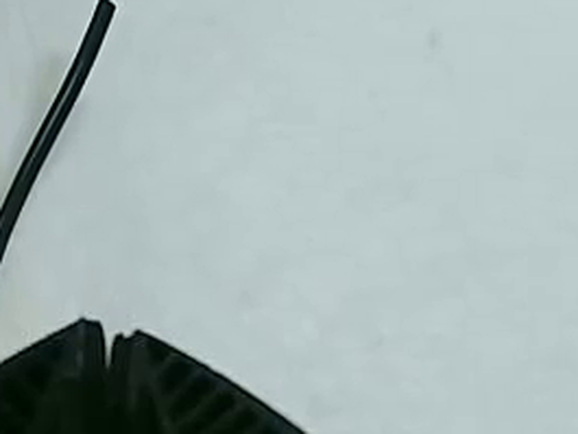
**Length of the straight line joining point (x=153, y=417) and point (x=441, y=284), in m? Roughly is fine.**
Around 0.14 m

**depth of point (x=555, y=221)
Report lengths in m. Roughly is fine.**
Around 0.26 m

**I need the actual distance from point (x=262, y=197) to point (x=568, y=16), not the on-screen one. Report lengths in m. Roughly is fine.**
Around 0.12 m

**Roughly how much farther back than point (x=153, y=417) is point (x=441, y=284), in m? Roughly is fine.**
Around 0.13 m

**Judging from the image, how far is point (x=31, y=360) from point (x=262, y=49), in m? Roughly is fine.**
Around 0.17 m

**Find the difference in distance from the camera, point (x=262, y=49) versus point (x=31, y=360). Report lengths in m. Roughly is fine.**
Around 0.16 m

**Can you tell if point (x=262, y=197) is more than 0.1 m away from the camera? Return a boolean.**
True

